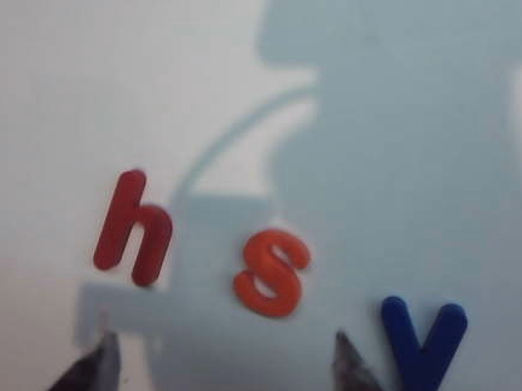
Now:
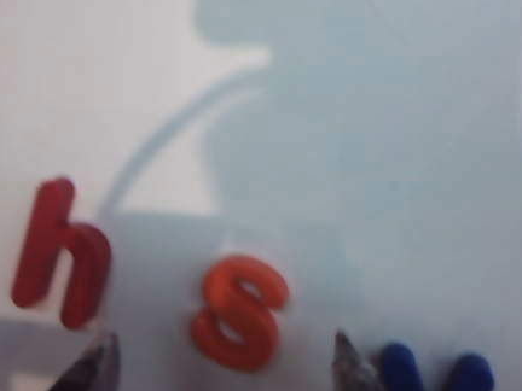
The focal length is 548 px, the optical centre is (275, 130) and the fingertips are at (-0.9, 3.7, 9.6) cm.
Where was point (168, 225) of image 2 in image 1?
[218, 206]
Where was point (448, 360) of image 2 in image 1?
[434, 307]
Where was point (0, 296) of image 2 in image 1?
[86, 261]
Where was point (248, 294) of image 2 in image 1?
[279, 259]
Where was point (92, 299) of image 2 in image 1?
[157, 264]
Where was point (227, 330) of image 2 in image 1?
[262, 287]
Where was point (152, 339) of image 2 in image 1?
[204, 294]
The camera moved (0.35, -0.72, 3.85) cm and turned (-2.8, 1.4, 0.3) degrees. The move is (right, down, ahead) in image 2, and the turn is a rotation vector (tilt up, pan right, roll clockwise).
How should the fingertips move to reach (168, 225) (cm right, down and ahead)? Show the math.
Same point in image 1: (218, 206)
Lens distortion: small
Corrected for the turn = (218, 206) rotated by (2.8, -1.4, -0.3) degrees = (205, 179)
Shift in y = 179 - 225 = -46 px
Pixels from centre = 179 - 130 = 49 px
Depth = (focal length * move down - pixels from centre * move ahead) / shift = (548 * (-0.72) - 49 * 3.85) / (-46) = (-394.56 - 188.65) / (-46) = -583.21 / (-46) = 12.7 cm
Right of the camera = (x - centre x) * depth / focal length = (168 - 275) * 12.7 / 548 = -2.5 cm
Down from the camera = (y - centre y) * depth / focal length = (225 - 130) * 12.7 / 548 = 2.2 cm
From the fingertips = (right, down, depth) - fingertips = (-2.5, 2.2, 12.7) - (-0.9, 3.7, 9.6) = (-1.6, -1.5, 3.1) cm
Between the fingers? no
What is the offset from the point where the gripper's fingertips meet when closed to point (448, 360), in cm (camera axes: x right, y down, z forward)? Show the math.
Same point in image 1: (434, 307)
Lens distortion: small
Corrected for the turn = (434, 307) rotated by (2.8, -1.4, -0.3) degrees = (418, 276)
Shift in y = 276 - 360 = -84 px
Pixels from centre = 276 - 130 = 146 px
Depth = (focal length * move down - pixels from centre * move ahead) / shift = (548 * (-0.72) - 146 * 3.85) / (-84) = (-394.56 - 562.1) / (-84) = -956.66 / (-84) = 11.4 cm
Right of the camera = (x - centre x) * depth / focal length = (448 - 275) * 11.4 / 548 = 3.6 cm
Down from the camera = (y - centre y) * depth / focal length = (360 - 130) * 11.4 / 548 = 4.8 cm
From the fingertips = (right, down, depth) - fingertips = (3.6, 4.8, 11.4) - (-0.9, 3.7, 9.6) = (4.5, 1.1, 1.8) cm
Between the fingers? maybe
